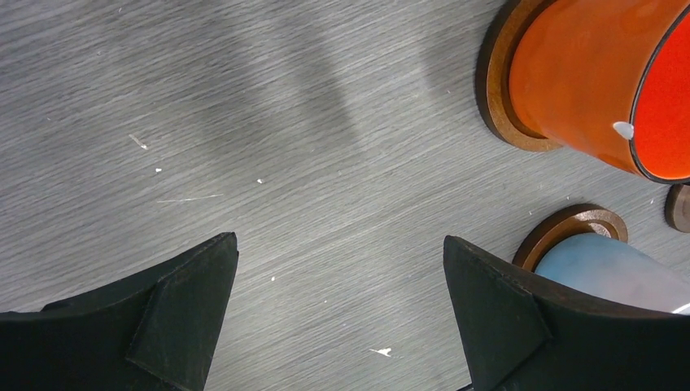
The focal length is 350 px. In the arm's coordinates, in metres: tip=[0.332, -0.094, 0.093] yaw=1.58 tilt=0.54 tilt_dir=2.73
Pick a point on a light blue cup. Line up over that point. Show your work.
Light blue cup: pixel (592, 264)
Spot straight below the gripper: (310, 180)
Error right in the picture ≈ 0.198 m
Error up in the picture ≈ -0.068 m
Picture right, in the arm's axes = (cos(yaw), sin(yaw)) = (cos(1.58), sin(1.58)) = (-0.009, 1.000)
Picture up, in the arm's axes = (-sin(yaw), cos(yaw)) = (-1.000, -0.009)
Move = error right × picture right + error up × picture up = 0.198 × (-0.009, 1.000) + (-0.068) × (-1.000, -0.009) = (0.066, 0.199) m
New position = tip + move = (0.332, -0.094) + (0.066, 0.199) = (0.398, 0.105) m
Length of the move = √(0.066² + 0.199²) = 0.210 m
Lined up before the move (within 0.02 m)? 0.210 ≥ 0.02, so no
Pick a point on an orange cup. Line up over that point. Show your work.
Orange cup: pixel (595, 83)
Spot straight below the gripper: (310, 180)
Error right in the picture ≈ 0.117 m
Error up in the picture ≈ 0.062 m
Picture right, in the arm's axes = (cos(yaw), sin(yaw)) = (cos(1.58), sin(1.58)) = (-0.009, 1.000)
Picture up, in the arm's axes = (-sin(yaw), cos(yaw)) = (-1.000, -0.009)
Move = error right × picture right + error up × picture up = 0.117 × (-0.009, 1.000) + 0.062 × (-1.000, -0.009) = (-0.063, 0.116) m
New position = tip + move = (0.332, -0.094) + (-0.063, 0.116) = (0.269, 0.022) m
Length of the move = √((-0.063)² + 0.116²) = 0.132 m
Lined up before the move (within 0.02 m)? 0.132 ≥ 0.02, so no
